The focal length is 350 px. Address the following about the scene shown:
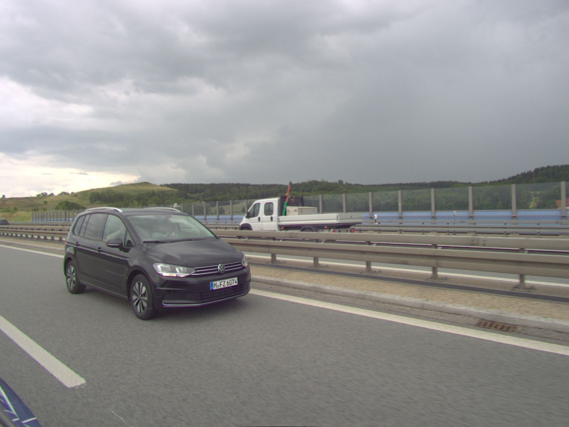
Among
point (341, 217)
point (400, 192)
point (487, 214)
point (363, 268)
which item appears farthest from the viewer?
point (400, 192)

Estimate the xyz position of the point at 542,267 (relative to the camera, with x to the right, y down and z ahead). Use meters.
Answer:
(3.74, 0.76, 5.13)

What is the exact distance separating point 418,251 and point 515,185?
49.9 ft

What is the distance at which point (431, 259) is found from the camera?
6225 millimetres

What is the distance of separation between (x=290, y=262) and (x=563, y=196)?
49.1 ft

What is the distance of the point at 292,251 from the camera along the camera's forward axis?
823 cm

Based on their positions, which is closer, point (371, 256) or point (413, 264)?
point (413, 264)

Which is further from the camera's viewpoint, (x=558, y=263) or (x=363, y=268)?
(x=363, y=268)

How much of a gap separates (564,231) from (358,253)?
45.4 ft

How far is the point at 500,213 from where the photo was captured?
1862 cm

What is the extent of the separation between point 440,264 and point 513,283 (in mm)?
1328

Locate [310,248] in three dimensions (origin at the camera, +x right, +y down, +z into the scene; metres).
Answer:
(0.62, 0.76, 7.86)

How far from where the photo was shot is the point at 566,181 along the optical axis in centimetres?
1673

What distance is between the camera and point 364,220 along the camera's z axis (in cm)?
1396

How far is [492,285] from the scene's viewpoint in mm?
6066

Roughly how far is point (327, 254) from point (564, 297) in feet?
13.0

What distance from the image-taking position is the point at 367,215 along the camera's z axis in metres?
13.9

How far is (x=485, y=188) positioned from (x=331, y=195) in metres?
9.40

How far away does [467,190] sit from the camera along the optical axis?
19.5 metres

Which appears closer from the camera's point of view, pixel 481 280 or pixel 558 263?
pixel 558 263

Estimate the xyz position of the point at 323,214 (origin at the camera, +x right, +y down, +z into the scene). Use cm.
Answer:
(173, 2, 1533)

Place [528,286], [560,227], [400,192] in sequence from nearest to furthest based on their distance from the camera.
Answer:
[528,286], [560,227], [400,192]

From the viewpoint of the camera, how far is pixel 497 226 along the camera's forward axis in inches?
686
